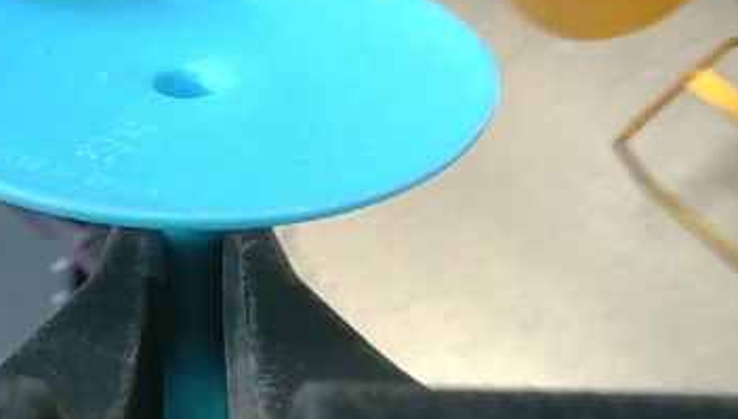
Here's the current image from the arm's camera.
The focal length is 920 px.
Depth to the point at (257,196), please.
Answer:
~9.3cm.
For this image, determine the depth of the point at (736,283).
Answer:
~46.8cm.
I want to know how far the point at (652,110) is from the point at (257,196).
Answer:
~43.1cm.
